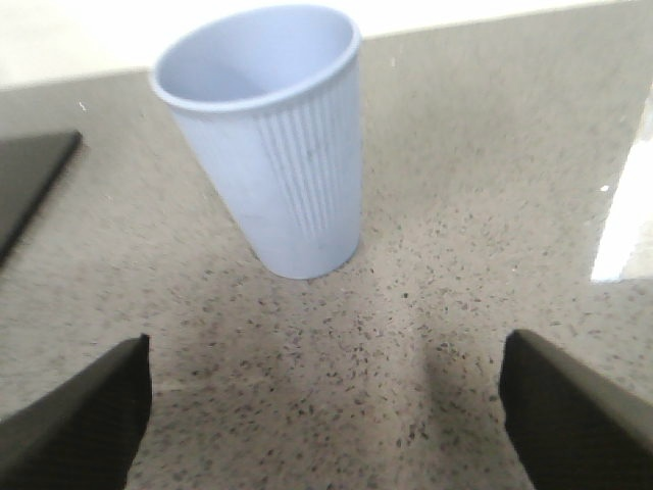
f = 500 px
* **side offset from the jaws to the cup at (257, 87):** Left: 0.032 meters.
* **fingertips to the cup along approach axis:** 0.145 meters.
